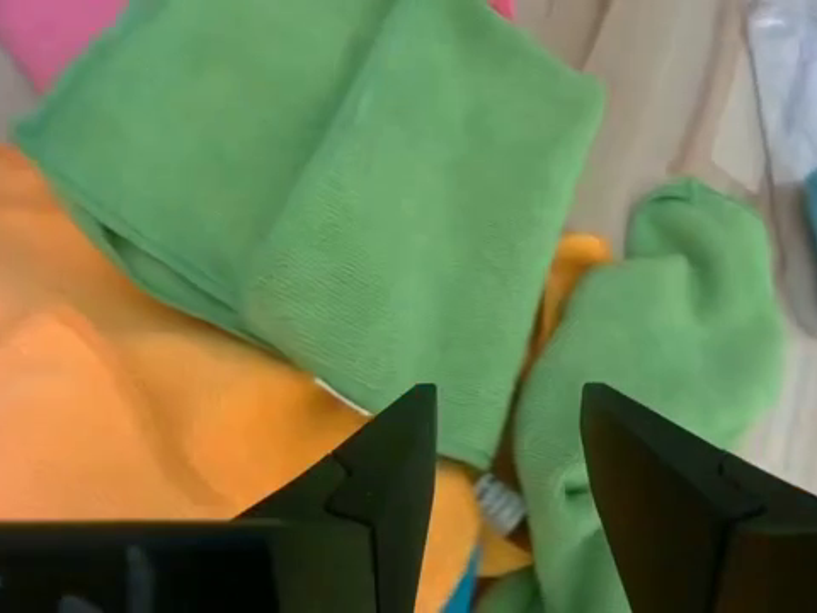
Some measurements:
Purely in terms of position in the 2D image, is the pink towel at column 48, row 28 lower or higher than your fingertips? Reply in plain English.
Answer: In the 2D image, the pink towel at column 48, row 28 appears higher than the fingertips.
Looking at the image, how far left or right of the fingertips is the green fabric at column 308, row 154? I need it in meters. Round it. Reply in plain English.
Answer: Relative to the jaws, the side-to-side position of the green fabric at column 308, row 154 is 0.07 metres left.
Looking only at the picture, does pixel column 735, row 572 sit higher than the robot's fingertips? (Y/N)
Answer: N.
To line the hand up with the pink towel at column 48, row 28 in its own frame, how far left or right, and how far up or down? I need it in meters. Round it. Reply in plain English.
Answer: The in-plane displacement from the gripper axis to the pink towel at column 48, row 28 amounts to 0.16 metres left and 0.08 metres up.
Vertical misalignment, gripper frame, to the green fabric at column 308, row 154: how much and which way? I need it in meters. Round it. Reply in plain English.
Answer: In the wrist view, the vertical jog that puts the tool tip in line with the green fabric at column 308, row 154 is 0.04 metres up.
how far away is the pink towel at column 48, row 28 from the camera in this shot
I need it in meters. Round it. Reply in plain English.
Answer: The depth at the pink towel at column 48, row 28 is 0.20 metres.
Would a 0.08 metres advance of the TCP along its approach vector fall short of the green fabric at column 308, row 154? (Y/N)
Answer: Y
